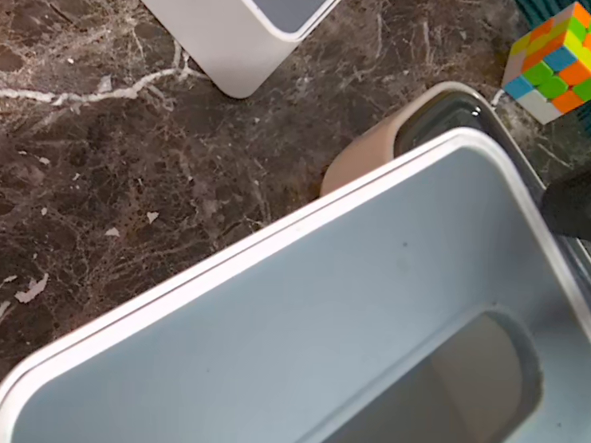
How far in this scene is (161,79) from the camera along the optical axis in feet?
1.174

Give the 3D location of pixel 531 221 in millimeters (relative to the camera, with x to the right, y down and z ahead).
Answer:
(69, 2, 195)

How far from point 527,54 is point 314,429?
1.683ft

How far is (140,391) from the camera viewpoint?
101 mm

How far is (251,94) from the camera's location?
1.282ft

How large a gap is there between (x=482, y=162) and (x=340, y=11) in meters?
0.327

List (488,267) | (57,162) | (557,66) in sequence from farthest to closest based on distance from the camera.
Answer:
(557,66) → (57,162) → (488,267)

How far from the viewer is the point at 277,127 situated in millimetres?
404

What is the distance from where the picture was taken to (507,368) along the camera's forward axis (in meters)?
0.171

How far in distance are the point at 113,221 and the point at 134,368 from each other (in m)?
0.215

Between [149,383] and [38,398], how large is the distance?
0.075ft

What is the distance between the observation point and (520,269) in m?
0.185

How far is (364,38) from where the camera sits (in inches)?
19.32

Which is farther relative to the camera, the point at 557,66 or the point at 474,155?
the point at 557,66

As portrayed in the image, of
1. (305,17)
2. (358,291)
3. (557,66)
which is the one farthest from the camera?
(557,66)

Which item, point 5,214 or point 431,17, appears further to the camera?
point 431,17

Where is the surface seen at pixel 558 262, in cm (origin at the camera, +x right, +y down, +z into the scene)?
(7.8, 1.4, 19.7)

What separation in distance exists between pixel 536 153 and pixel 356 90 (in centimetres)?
20.1

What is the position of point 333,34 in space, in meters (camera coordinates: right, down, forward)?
(0.021, -0.133, 0.470)

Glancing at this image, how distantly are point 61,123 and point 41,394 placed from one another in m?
0.248

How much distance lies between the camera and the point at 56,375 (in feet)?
0.300

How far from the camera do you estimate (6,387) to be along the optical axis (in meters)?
0.086

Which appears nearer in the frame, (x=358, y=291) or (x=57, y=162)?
(x=358, y=291)
